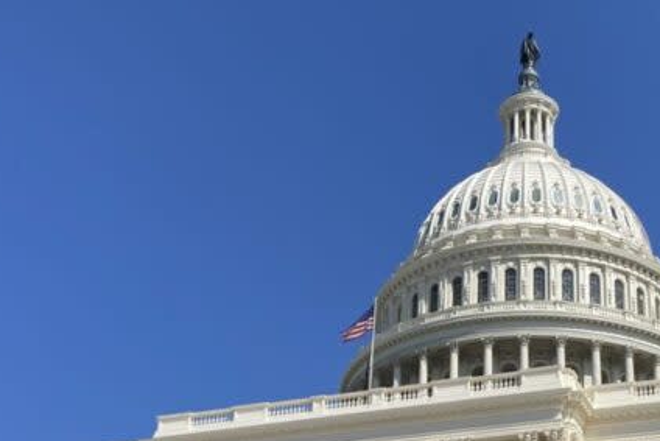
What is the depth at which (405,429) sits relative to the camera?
56.8 meters

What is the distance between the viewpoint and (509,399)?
54921mm

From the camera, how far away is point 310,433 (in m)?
58.4

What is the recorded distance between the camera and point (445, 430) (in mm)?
55977

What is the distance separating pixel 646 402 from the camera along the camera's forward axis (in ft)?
182

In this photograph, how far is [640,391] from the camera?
189 ft

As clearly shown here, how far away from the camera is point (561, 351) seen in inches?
3013
